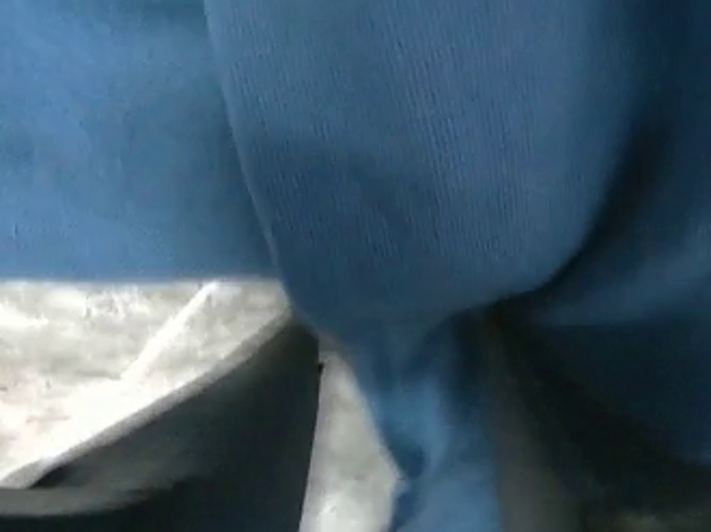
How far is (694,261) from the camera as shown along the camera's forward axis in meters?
0.114

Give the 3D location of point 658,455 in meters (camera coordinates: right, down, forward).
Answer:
(0.029, 0.018, 0.081)

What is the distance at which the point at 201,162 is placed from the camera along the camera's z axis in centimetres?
11.8

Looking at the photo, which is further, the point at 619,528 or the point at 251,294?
the point at 251,294

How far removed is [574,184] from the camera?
111 millimetres

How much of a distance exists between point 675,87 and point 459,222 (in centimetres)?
3.3

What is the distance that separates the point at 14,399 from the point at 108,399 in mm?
17

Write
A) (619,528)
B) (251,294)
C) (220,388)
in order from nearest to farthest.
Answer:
(619,528), (220,388), (251,294)

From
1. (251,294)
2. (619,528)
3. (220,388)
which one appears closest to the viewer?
(619,528)

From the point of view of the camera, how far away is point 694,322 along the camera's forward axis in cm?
12.1

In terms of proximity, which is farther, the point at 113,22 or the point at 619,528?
the point at 113,22

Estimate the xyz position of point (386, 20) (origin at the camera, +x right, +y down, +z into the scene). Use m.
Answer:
(0.004, -0.029, 0.097)

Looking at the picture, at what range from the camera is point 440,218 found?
11.2 centimetres

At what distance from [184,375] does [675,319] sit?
0.088 metres

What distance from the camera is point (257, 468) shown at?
10.4cm

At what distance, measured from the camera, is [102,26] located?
10.6 cm

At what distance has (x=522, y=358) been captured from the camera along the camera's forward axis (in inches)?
4.43

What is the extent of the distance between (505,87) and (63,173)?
59mm

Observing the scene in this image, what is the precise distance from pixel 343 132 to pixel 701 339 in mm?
62

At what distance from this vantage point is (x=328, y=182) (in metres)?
0.111

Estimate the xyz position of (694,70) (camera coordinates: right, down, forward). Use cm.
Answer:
(4.3, -2.5, 10.4)

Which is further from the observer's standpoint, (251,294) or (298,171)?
(251,294)

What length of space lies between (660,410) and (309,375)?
0.056 m
